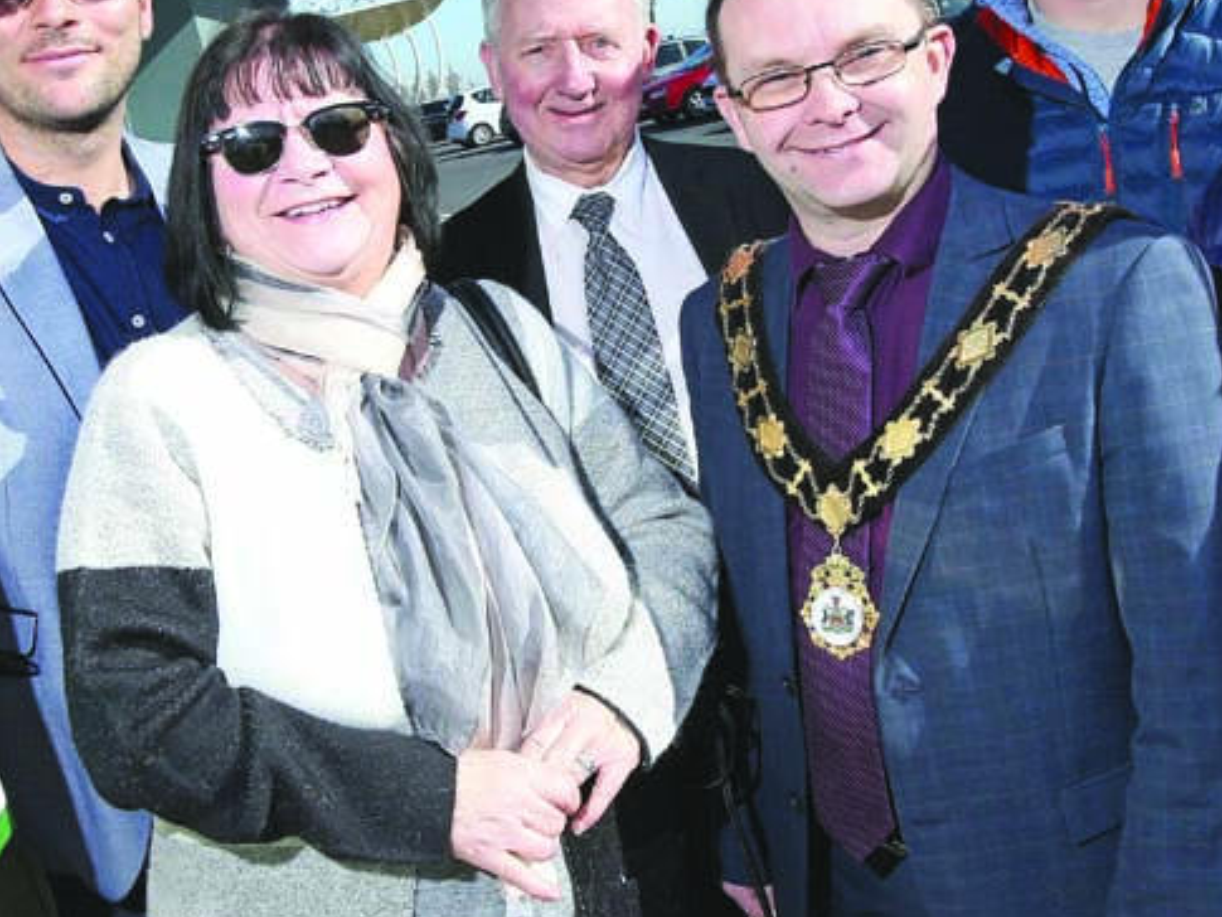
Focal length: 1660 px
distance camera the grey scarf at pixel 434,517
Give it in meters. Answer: 1.234m
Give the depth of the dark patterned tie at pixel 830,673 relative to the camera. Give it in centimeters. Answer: 129.7cm
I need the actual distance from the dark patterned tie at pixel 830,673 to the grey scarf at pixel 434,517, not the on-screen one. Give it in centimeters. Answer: 33.8cm
